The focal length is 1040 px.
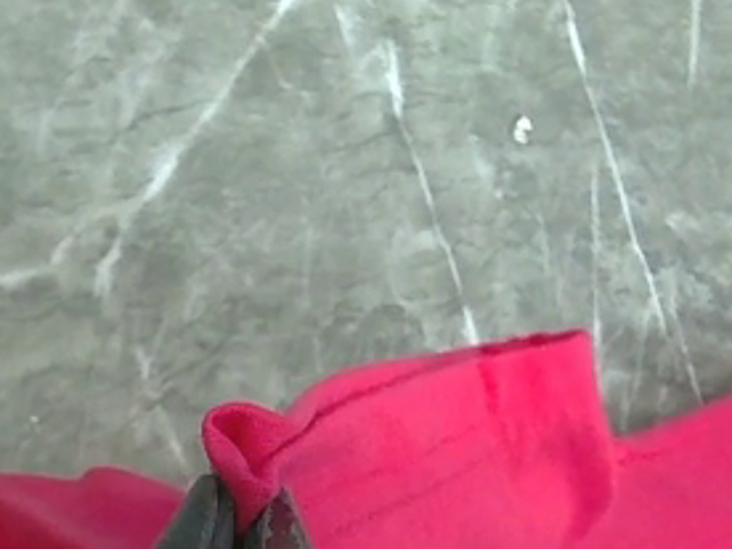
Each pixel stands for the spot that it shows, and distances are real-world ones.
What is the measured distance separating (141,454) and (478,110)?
0.664 feet

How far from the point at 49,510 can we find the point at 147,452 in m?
0.04

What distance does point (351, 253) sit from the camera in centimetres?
38.5

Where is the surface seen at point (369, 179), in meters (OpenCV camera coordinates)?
(0.001, -0.035, 0.398)

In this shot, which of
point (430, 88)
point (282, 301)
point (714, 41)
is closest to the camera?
point (282, 301)

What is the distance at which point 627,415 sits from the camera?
1.399ft

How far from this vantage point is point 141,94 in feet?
1.19

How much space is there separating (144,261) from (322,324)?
0.07m

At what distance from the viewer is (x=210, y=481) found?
0.14 metres

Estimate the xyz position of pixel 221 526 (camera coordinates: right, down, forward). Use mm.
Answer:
(-17, 30, 119)

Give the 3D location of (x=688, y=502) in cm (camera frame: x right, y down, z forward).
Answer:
(12.9, 9.2, 42.0)

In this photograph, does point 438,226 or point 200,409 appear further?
point 438,226

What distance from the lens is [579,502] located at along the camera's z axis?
0.39 meters

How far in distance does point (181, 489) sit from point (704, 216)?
0.28 m

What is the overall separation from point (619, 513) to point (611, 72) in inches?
7.71

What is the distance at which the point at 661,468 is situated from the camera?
41.8 centimetres

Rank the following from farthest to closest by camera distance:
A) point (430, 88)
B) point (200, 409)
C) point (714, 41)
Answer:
1. point (714, 41)
2. point (430, 88)
3. point (200, 409)

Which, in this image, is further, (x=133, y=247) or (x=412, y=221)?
(x=412, y=221)

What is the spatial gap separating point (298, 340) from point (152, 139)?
0.09 metres

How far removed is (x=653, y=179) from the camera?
47.2cm

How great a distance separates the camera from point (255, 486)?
0.13 metres

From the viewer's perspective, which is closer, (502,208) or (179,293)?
(179,293)

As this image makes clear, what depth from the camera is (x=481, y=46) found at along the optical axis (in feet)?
1.46
